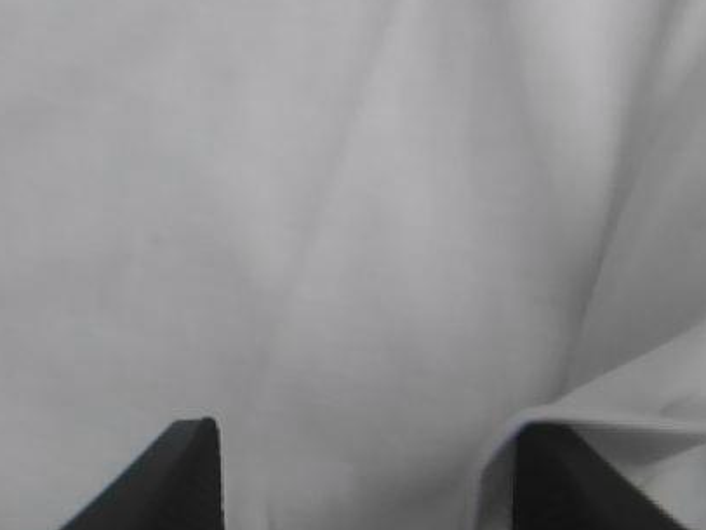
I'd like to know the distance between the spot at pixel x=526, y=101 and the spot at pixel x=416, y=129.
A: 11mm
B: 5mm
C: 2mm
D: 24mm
D: 24mm
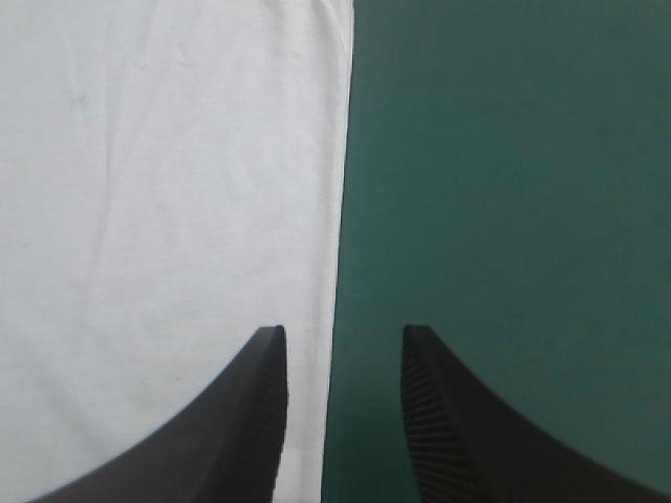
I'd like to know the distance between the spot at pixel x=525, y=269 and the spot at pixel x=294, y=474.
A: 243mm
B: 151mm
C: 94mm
B: 151mm
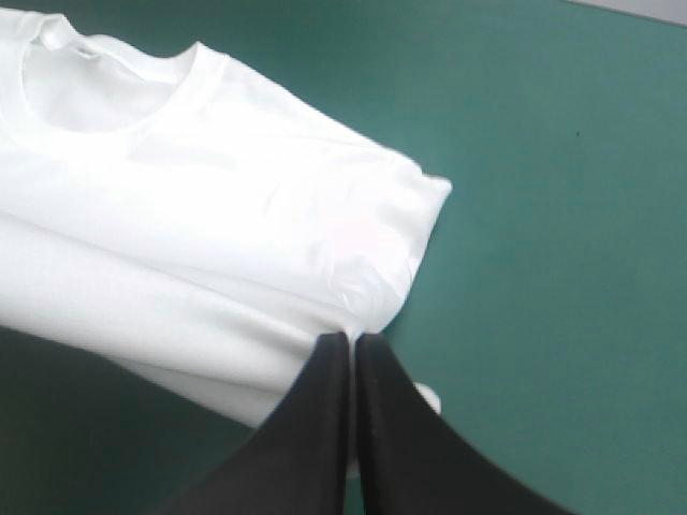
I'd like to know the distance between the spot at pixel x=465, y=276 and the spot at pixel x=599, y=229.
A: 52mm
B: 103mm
B: 103mm
